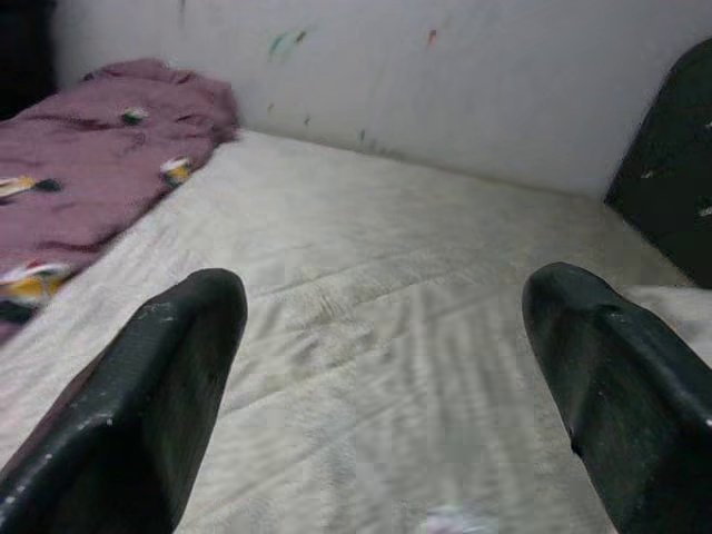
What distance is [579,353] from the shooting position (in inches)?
3.15

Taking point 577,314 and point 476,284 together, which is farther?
point 476,284

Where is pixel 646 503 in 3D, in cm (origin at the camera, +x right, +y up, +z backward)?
(4.2, -3.4, -6.5)

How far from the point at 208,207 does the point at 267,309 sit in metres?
0.348

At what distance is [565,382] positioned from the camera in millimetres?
86

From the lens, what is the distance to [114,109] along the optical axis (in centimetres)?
112.6

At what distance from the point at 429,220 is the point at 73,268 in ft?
2.409

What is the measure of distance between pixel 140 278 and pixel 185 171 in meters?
0.402

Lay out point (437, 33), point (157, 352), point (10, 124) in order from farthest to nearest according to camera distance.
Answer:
1. point (437, 33)
2. point (10, 124)
3. point (157, 352)

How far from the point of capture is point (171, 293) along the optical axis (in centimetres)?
8.2

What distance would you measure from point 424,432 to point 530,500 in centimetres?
13.6

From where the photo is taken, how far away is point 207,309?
7.9 centimetres

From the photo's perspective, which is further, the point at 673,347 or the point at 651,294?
the point at 651,294

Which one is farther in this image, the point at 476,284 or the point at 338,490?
the point at 476,284

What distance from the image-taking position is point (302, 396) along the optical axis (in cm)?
57.2

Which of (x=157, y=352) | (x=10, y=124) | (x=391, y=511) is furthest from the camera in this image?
(x=10, y=124)

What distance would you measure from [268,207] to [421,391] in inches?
21.78

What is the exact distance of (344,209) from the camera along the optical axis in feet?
3.433

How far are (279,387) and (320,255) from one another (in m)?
0.338

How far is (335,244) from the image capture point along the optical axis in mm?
907

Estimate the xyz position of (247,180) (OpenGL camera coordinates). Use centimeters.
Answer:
(-26.6, 21.0, -108.2)

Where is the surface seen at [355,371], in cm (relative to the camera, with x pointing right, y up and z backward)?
(-0.4, -14.2, -62.7)

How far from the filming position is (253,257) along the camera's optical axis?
0.814 m
